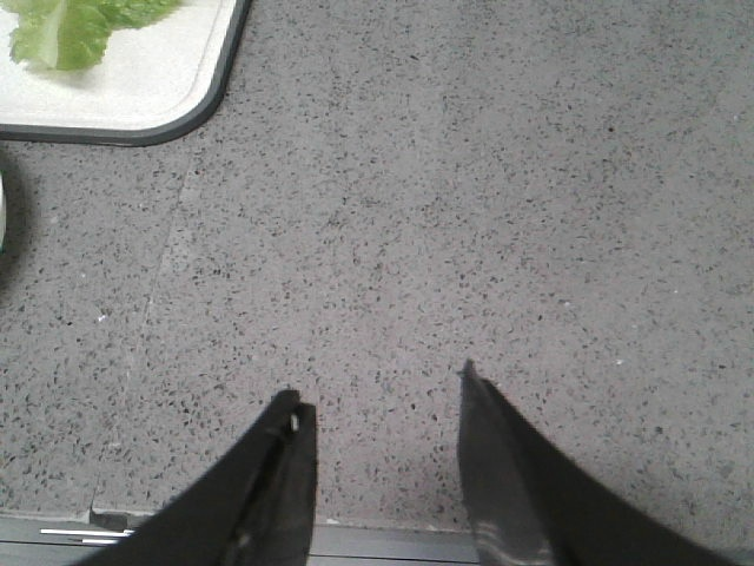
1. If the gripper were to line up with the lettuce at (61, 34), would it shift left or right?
left
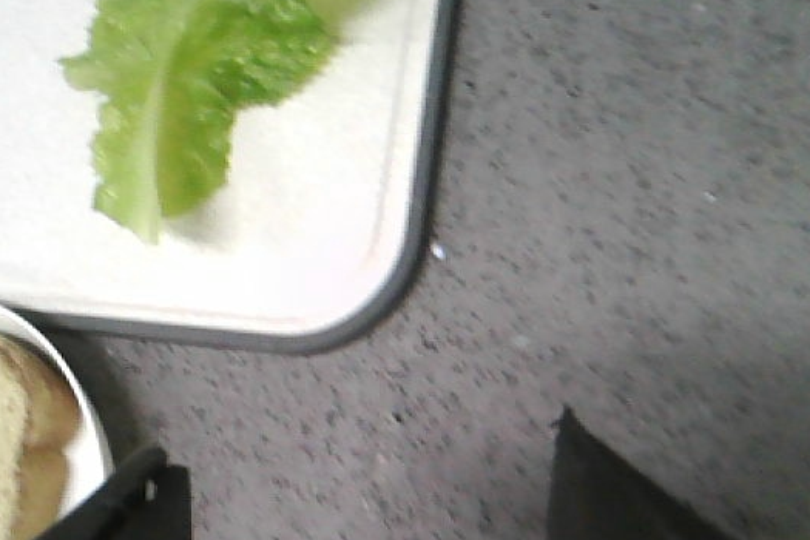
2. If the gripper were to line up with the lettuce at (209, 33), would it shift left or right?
left
